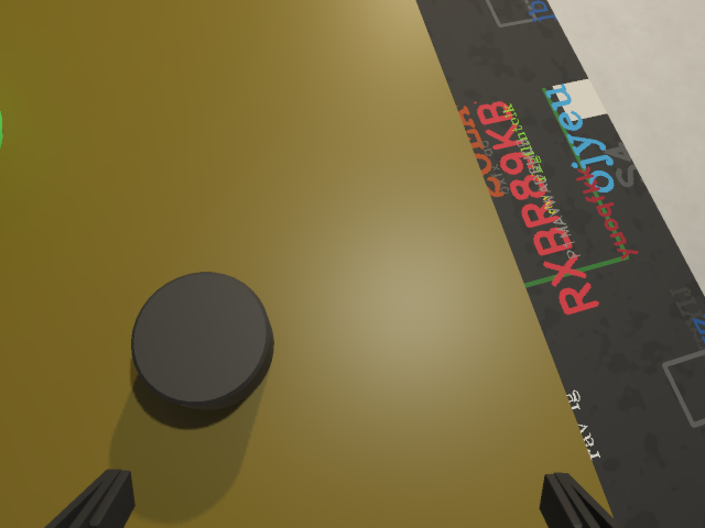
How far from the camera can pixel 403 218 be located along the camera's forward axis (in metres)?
0.204

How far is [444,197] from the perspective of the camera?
0.209 metres

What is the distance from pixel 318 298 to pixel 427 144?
0.275ft

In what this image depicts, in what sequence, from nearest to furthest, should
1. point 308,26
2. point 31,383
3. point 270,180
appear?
point 31,383
point 270,180
point 308,26

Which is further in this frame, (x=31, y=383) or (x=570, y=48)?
(x=570, y=48)

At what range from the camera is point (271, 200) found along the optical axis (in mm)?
202

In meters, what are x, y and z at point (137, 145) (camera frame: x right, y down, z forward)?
(-0.088, -0.049, 0.205)

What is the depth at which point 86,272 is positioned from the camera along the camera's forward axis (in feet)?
0.610

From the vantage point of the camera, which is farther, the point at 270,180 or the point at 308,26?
the point at 308,26

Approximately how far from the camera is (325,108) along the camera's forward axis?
21.9cm

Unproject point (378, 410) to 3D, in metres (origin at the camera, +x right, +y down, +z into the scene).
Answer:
(0.009, 0.052, 0.178)

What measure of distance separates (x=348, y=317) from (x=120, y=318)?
83mm

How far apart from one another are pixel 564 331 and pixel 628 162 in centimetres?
8.7

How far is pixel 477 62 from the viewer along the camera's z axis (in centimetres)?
23.5

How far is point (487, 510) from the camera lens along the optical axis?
0.556 feet

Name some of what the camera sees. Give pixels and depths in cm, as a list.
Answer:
- cylinder (203, 341): 15.9 cm

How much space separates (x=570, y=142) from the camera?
22.4 cm

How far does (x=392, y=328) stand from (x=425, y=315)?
1.4 cm
